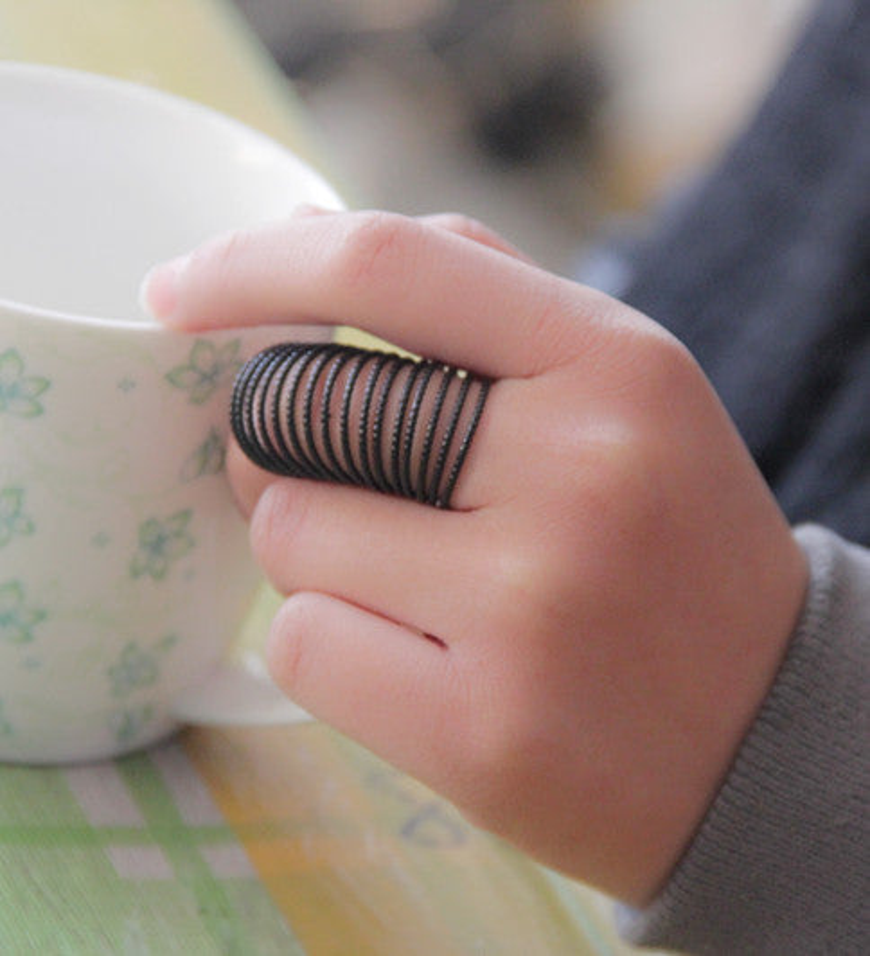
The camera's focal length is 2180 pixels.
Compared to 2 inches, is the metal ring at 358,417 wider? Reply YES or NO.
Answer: NO
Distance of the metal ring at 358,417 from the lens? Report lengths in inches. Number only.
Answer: 12.2
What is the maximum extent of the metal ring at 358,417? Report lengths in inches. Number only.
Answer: 1.4
